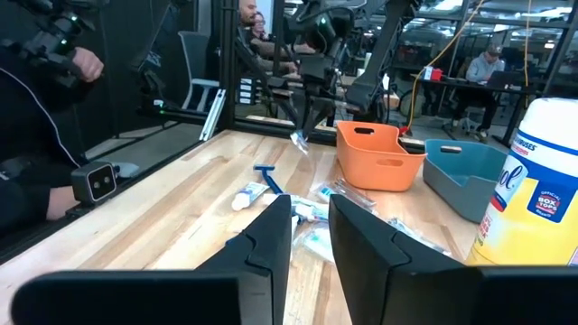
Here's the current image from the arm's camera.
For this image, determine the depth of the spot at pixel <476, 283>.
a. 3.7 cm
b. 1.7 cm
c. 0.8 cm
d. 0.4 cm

a

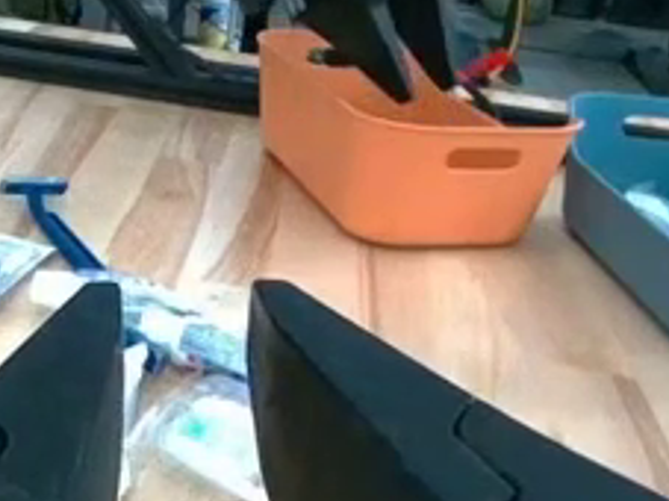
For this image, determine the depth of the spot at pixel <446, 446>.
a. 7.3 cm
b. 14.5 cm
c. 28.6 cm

a

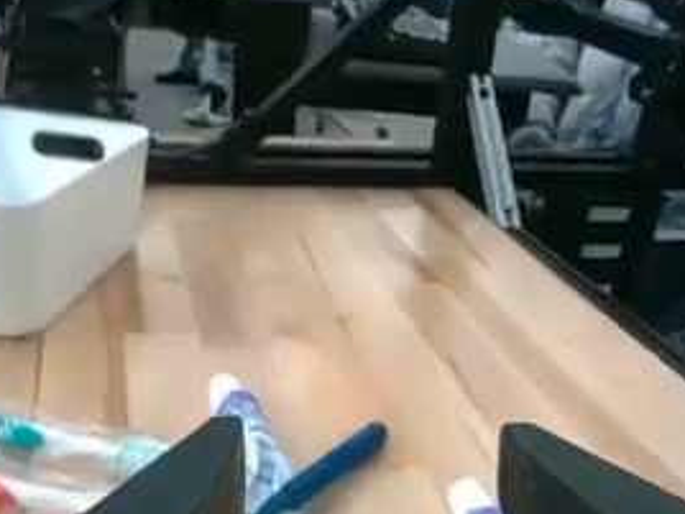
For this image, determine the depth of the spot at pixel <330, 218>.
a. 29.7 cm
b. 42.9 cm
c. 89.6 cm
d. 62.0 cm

d

